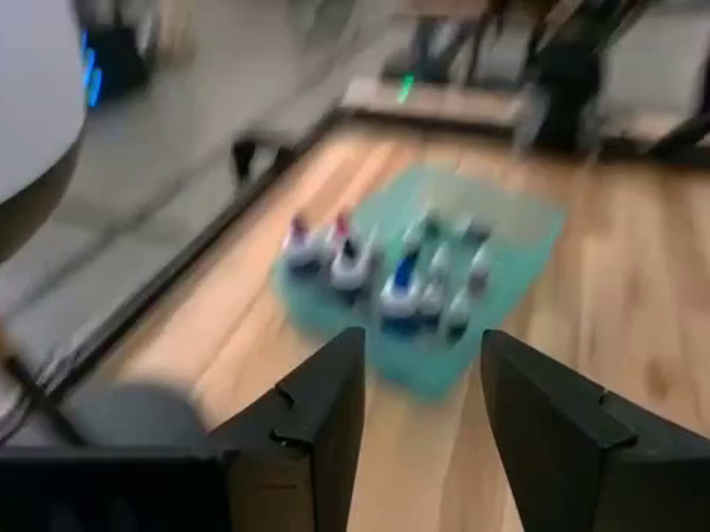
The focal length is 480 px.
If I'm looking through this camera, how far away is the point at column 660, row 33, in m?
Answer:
3.12 m
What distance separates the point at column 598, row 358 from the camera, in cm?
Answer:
41 cm
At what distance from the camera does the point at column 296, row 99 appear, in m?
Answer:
3.30 m
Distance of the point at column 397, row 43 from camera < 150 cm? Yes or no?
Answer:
no
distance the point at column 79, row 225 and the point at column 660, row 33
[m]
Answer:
3.72 m
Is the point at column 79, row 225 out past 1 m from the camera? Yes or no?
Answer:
yes
